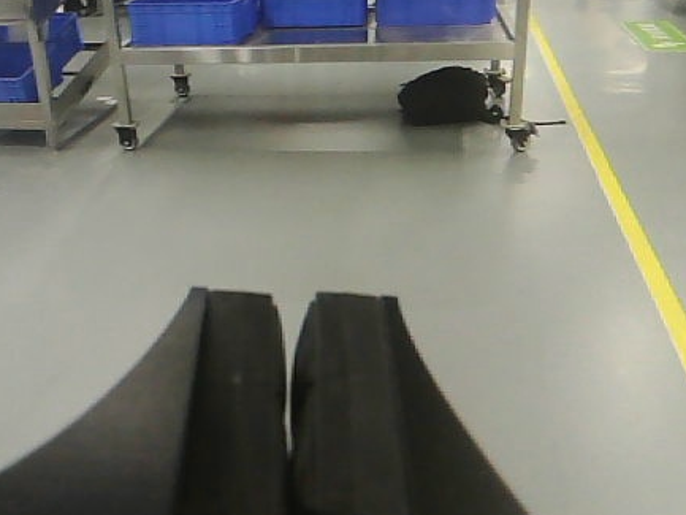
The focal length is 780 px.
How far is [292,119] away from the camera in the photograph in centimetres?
306.0

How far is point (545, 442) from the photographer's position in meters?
1.504

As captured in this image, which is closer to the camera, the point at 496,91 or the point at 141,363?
the point at 141,363

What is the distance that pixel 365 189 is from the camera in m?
2.480

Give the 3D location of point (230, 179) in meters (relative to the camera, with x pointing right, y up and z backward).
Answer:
(-0.365, 0.254, -2.554)

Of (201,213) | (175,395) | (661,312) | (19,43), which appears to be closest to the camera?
(175,395)

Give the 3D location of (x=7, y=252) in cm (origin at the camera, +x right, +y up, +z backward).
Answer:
(-92.8, 1.1, -212.7)

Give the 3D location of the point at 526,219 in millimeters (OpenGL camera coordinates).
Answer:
(520, 112, -2294)

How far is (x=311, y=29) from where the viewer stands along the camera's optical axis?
2.901 m

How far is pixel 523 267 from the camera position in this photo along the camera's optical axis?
2.062 m

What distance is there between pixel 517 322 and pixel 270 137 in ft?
4.525

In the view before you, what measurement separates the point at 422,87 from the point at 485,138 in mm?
316

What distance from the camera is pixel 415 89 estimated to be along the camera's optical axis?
9.719 ft

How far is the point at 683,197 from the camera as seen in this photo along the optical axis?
2.426m

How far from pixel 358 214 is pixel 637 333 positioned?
82.4cm

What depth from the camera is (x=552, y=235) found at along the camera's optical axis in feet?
7.266

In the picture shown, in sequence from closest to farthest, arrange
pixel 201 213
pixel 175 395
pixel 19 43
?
pixel 175 395
pixel 201 213
pixel 19 43

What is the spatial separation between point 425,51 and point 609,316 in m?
1.157

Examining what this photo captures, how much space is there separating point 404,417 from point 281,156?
268.4cm

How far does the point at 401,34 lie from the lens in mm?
2776

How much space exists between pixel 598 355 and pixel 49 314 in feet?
4.049

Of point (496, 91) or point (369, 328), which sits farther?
point (496, 91)

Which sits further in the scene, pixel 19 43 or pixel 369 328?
pixel 19 43
